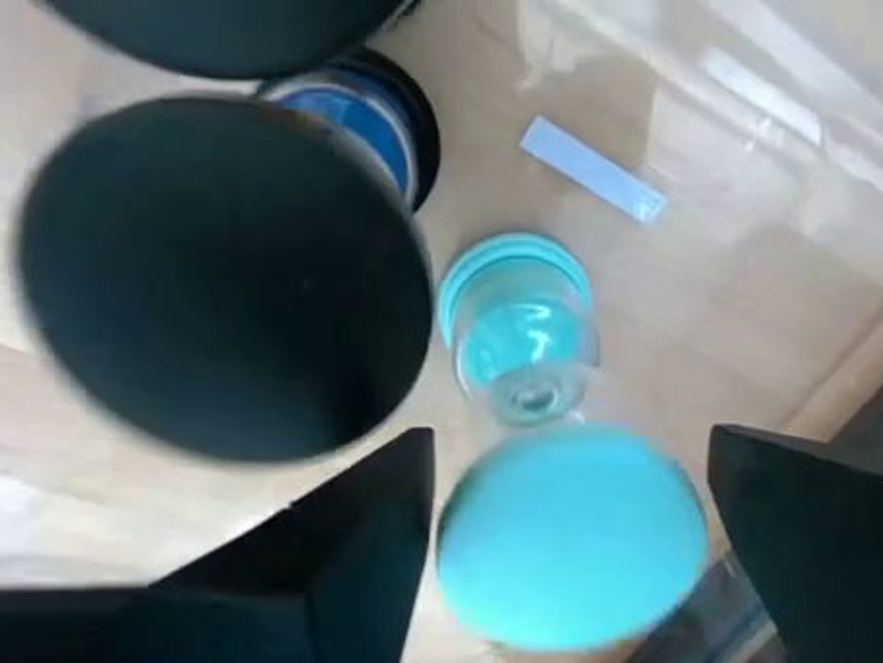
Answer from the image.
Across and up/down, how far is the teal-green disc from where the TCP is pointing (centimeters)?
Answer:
0.3 centimetres left / 0.4 centimetres down
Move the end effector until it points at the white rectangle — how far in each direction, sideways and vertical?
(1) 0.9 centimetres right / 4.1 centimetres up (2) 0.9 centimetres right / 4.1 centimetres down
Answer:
(1)
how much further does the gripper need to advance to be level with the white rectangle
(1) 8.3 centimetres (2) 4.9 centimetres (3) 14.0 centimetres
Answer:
(1)
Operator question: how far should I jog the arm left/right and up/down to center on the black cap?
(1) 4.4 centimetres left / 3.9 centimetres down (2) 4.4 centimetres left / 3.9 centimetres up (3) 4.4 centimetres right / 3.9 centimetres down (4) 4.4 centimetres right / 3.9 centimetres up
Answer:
(2)
